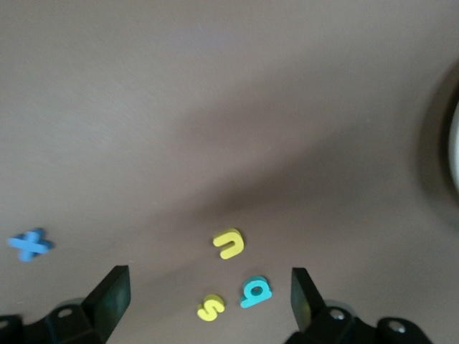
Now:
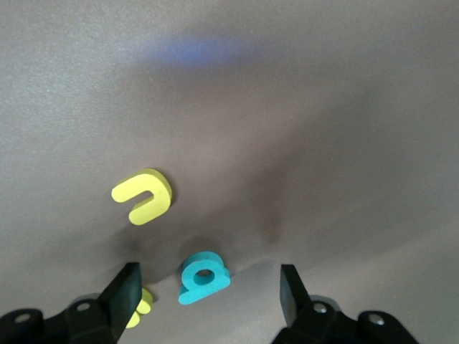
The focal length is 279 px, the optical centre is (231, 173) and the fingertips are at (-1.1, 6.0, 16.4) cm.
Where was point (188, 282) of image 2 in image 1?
[247, 293]
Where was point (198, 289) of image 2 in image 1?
[253, 298]
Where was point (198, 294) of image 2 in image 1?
[252, 301]
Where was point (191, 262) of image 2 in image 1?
[249, 282]
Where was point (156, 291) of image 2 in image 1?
[228, 298]
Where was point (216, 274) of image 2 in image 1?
[263, 289]
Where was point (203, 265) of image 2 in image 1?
[256, 283]
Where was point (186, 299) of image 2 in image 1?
[245, 304]
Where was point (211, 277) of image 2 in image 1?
[260, 291]
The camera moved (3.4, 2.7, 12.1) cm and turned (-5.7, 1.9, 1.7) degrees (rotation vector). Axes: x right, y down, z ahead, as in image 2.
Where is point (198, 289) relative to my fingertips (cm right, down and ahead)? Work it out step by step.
Same point in image 1: (253, 298)
Lens distortion: small
Without the rotation = (253, 298) rotated by (5.7, -1.9, -1.7) degrees = (246, 265)
Parallax in x = 246 − 198 = 48 px
Pixels from centre = 246 − 231 = 15 px
Depth = (focal length × move right − pixels from centre × move ahead) / parallax = (279 × 3.4 − 15 × 12.1) / 48 = (948.6 − 181.5) / 48 = 767.1 / 48 = 16.0 cm
Right of the camera = (x − centre x) × depth / focal length = (198 − 231) × 16.0 / 279 = -1.9 cm
Down from the camera = (y − centre y) × depth / focal length = (289 − 173) × 16.0 / 279 = 6.7 cm
From the fingertips = (right, down, depth) − fingertips = (-1.9, 6.7, 16.0) − (-1.1, 6.0, 16.4) = (-0.8, 0.7, -0.4) cm
Between the fingers? yes
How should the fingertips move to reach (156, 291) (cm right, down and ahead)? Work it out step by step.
Same point in image 1: (228, 298)
Lens distortion: small
Without the rotation = (228, 298) rotated by (5.7, -1.9, -1.7) degrees = (222, 266)
Parallax in x = 222 − 156 = 66 px
Pixels from centre = 222 − 231 = -9 px
Depth = (focal length × move right − pixels from centre × move ahead) / parallax = (279 × 3.4 − (-9) × 12.1) / 66 = (948.6 − (-108.9)) / 66 = 1057.5 / 66 = 16.0 cm
Right of the camera = (x − centre x) × depth / focal length = (156 − 231) × 16.0 / 279 = -4.3 cm
Down from the camera = (y − centre y) × depth / focal length = (291 − 173) × 16.0 / 279 = 6.8 cm
From the fingertips = (right, down, depth) − fingertips = (-4.3, 6.8, 16.0) − (-1.1, 6.0, 16.4) = (-3.2, 0.8, -0.4) cm
Between the fingers? maybe
